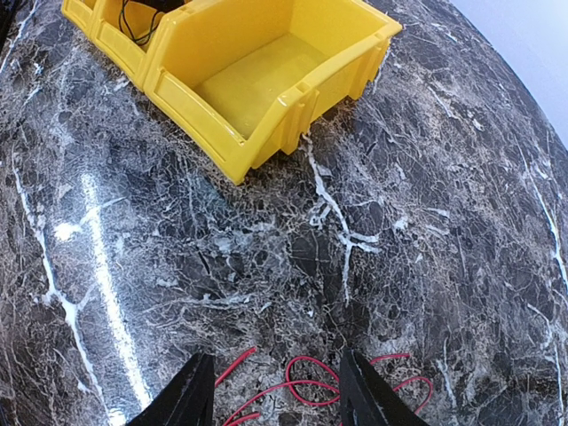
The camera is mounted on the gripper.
Question: How far to go forward till I'm level with the end yellow bin located at column 243, row 71?
Answer: approximately 23 cm

Question: Horizontal and vertical move so the jaws point at the end yellow bin located at column 243, row 71?
Answer: left 3 cm and up 9 cm

